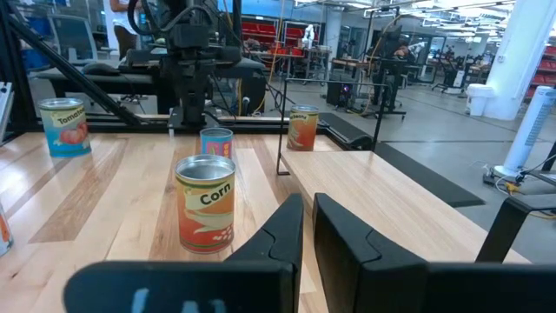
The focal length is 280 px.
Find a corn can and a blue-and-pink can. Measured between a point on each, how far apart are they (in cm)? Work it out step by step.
Corn can: pixel (304, 113), depth ≈ 62.8 cm
Blue-and-pink can: pixel (217, 136), depth ≈ 44.3 cm
Gap across the image ≈ 16.5 cm
Depth gap = 62.8 − 44.3 = 18.5 cm
Distance = √(gap across the image² + depth gap²) = √(16.5² + 18.5²) = 24.8 cm
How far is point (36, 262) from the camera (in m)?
0.295
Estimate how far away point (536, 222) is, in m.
2.021
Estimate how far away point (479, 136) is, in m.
4.079
